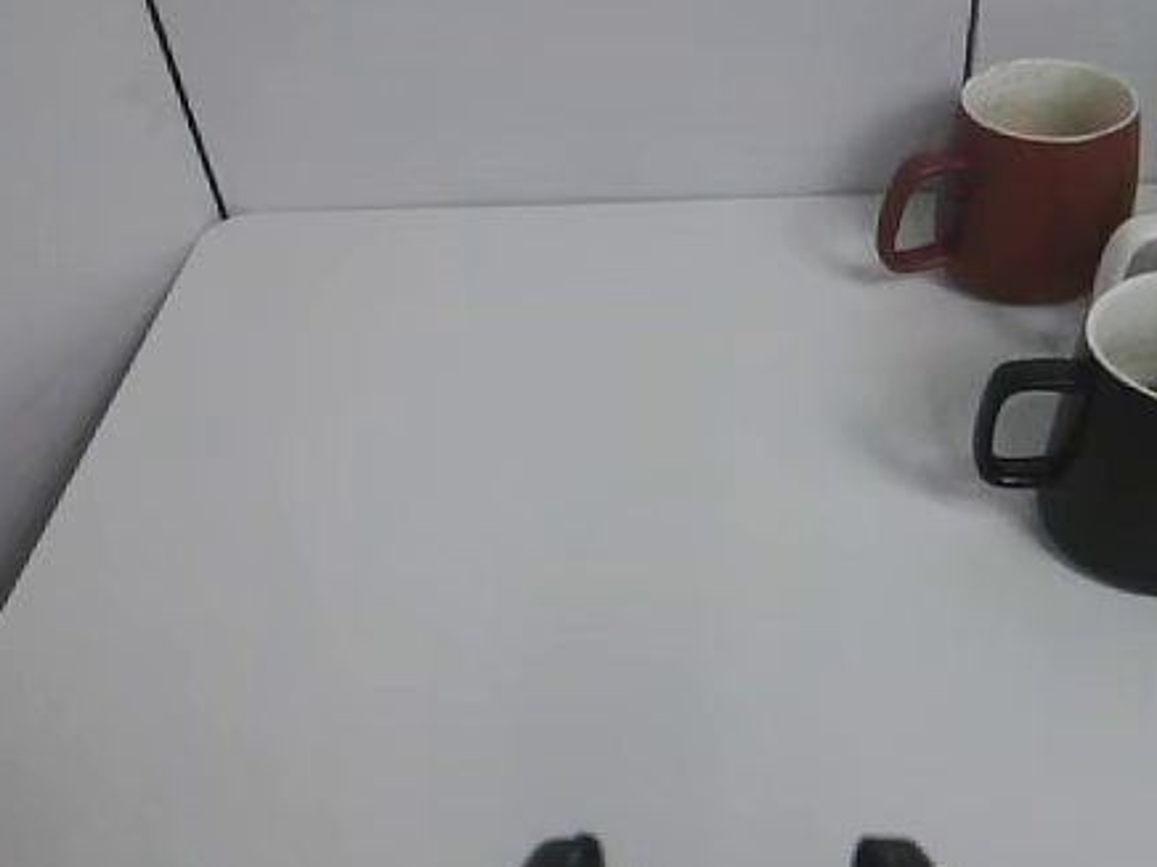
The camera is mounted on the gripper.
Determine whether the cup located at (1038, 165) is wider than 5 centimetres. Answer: Yes
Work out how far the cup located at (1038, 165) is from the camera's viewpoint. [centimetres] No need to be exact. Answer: 56 centimetres
